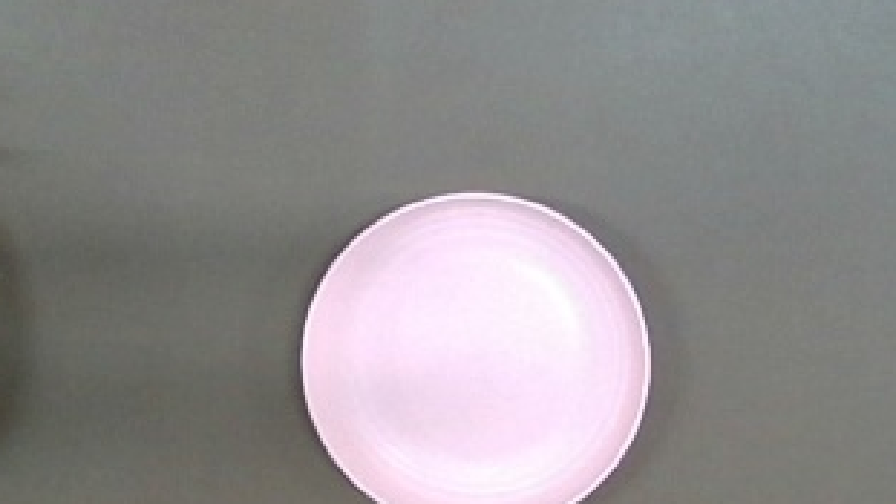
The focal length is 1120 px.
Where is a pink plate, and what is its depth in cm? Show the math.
Position in the image: (473, 329)
Endpoints: (303, 362), (649, 362)
Span in the image = 649 − 303 = 346 px
Real span ≈ 19.6 cm
Distance = focal length × real span / span in the image = 1120 × 19.6 / 346 = 63.4 cm
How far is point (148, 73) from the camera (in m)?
0.637
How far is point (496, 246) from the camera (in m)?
0.636
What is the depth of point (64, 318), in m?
0.657
